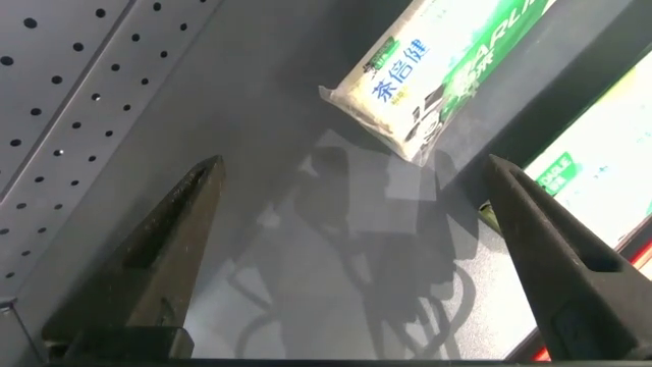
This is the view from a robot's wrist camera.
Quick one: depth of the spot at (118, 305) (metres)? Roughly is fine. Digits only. 0.07
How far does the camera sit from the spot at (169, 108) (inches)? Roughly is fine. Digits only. 10
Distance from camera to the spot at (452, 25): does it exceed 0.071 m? yes
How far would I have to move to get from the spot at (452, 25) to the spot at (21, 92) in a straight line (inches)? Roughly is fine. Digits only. 9
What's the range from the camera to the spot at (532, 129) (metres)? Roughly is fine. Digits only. 0.17
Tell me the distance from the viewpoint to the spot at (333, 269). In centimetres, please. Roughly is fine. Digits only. 19
